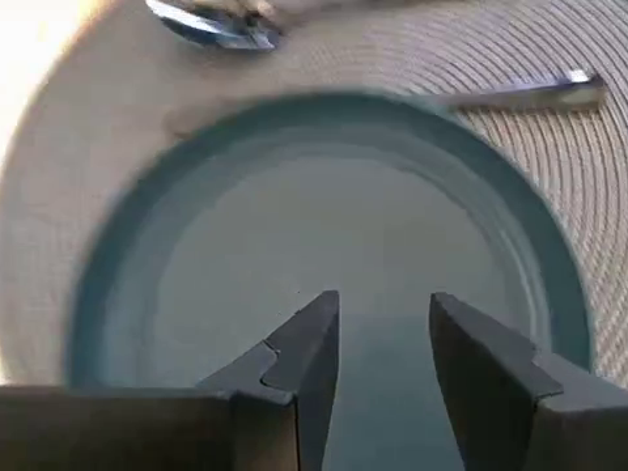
How far does the camera sit from pixel x=373, y=250 in centimeters?
19.3 centimeters
camera to pixel x=548, y=323 distance pls
(Unit: centimeters)
17.4 centimeters
Work out which of pixel x=626, y=59 and pixel x=466, y=368 is closer to the camera.
pixel x=466, y=368
Relative to the camera, is pixel x=209, y=89 nearer than pixel x=246, y=297? Return a boolean.
false
At what distance from the camera does pixel x=226, y=89 appear in centimeters?
23.1 centimeters
Now find how far pixel x=548, y=323 is from pixel x=373, y=250. (Unit: centimeters)
8.2 centimeters
